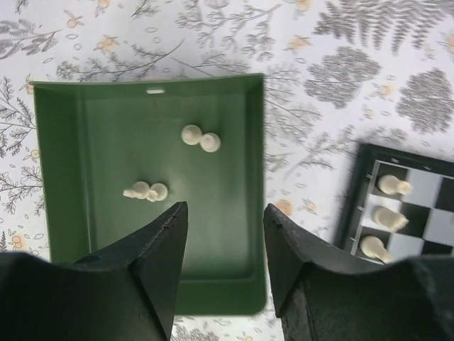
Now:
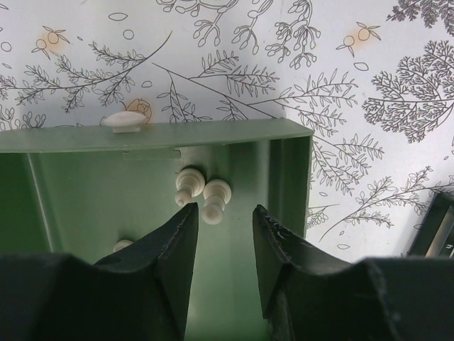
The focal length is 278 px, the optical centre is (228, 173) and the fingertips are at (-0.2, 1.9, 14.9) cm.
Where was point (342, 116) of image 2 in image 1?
[292, 91]
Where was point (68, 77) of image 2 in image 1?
[115, 65]
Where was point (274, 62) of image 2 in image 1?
[247, 57]
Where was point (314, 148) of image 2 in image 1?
[275, 112]
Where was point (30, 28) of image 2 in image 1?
[95, 35]
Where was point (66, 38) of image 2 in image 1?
[117, 42]
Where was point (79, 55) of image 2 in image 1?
[123, 52]
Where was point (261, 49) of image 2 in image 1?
[238, 50]
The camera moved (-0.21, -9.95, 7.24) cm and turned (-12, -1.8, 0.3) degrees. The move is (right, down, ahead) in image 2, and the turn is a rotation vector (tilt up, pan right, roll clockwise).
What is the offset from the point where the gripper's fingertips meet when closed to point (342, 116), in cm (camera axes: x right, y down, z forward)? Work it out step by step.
Same point in image 1: (292, 91)
Lens distortion: small
With the camera's turn undone = (292, 91) rotated by (12, 1.8, -0.3) degrees = (307, 21)
Parallax in y = 21 - 116 = -95 px
Pixels from centre = 21 - 173 = -152 px
Depth = (focal length · move down - pixels from centre · move ahead) / parallax = (278 · (-9.95) - (-152) · 7.24) / (-95) = (-2766.1 - (-1100.48)) / (-95) = -1665.62 / (-95) = 17.5 cm
Right of the camera = (x - centre x) · depth / focal length = (342 - 228) · 17.5 / 278 = 7.2 cm
Down from the camera = (y - centre y) · depth / focal length = (116 - 173) · 17.5 / 278 = -3.6 cm
From the fingertips = (right, down, depth) - fingertips = (7.2, -3.6, 17.5) - (-0.2, 1.9, 14.9) = (7.4, -5.5, 2.6) cm
Between the fingers? no
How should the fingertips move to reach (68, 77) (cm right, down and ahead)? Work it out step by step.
Same point in image 1: (115, 65)
Lens distortion: small
With the camera's turn undone = (115, 65) rotated by (12, 1.8, -0.3) degrees = (112, -6)
Parallax in y = -6 - 77 = -83 px
Pixels from centre = -6 - 173 = -179 px
Depth = (focal length · move down - pixels from centre · move ahead) / parallax = (278 · (-9.95) - (-179) · 7.24) / (-83) = (-2766.1 - (-1295.96)) / (-83) = -1470.14 / (-83) = 17.7 cm
Right of the camera = (x - centre x) · depth / focal length = (68 - 228) · 17.7 / 278 = -10.2 cm
Down from the camera = (y - centre y) · depth / focal length = (77 - 173) · 17.7 / 278 = -6.1 cm
From the fingertips = (right, down, depth) - fingertips = (-10.2, -6.1, 17.7) - (-0.2, 1.9, 14.9) = (-10.0, -8.0, 2.8) cm
Between the fingers? no
